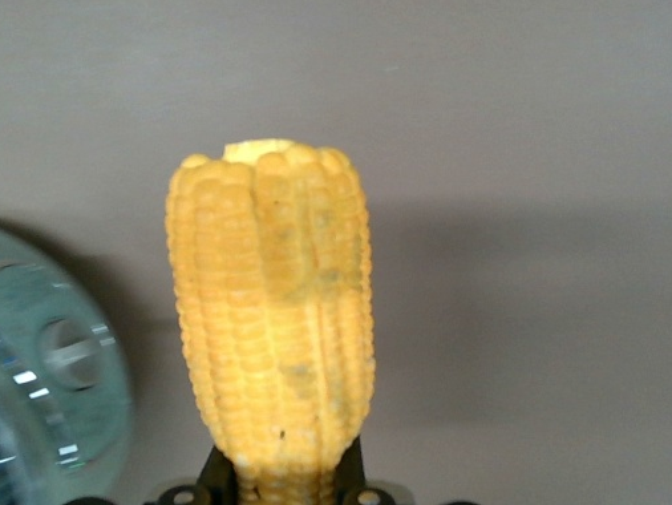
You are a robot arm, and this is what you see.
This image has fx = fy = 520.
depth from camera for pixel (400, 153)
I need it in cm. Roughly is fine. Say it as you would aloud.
Thirty-four centimetres.
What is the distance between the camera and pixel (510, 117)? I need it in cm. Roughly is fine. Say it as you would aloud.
Thirty-three centimetres.
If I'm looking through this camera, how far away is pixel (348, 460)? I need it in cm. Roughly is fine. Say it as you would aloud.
Thirteen centimetres.
